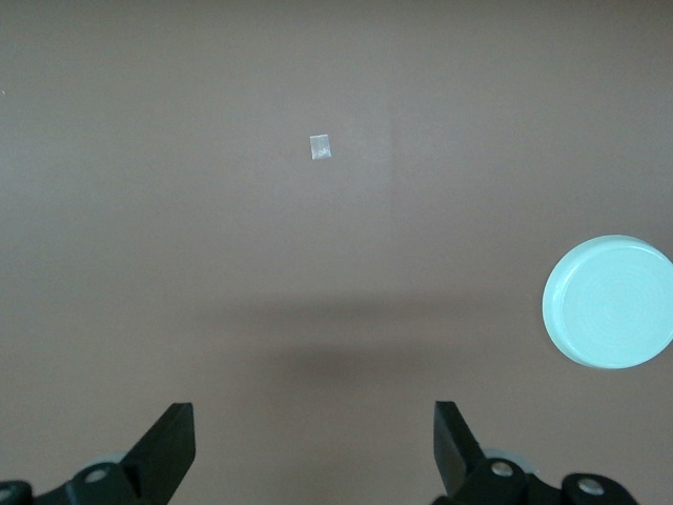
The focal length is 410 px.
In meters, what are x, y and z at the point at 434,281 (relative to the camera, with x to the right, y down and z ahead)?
(0.127, 0.033, 0.546)

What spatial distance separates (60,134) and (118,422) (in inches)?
16.05

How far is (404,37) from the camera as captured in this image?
0.509m

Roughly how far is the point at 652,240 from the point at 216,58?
617 millimetres

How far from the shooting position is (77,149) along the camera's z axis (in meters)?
0.537

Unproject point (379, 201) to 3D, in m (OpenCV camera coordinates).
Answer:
(0.051, -0.073, 0.535)

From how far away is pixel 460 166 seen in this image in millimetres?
527

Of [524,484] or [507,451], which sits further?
[507,451]

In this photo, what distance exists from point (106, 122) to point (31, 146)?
109 mm

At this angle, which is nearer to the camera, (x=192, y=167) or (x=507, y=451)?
(x=192, y=167)

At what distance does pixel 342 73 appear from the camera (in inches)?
20.32

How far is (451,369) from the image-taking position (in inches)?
22.07

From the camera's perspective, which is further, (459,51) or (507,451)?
(507,451)

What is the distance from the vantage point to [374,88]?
1.698ft

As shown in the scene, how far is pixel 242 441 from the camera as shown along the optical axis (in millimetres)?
582

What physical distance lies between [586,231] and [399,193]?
0.253 metres

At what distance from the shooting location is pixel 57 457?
1.942ft

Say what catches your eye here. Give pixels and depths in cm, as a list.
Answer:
- green plate (609,303): 52.3 cm
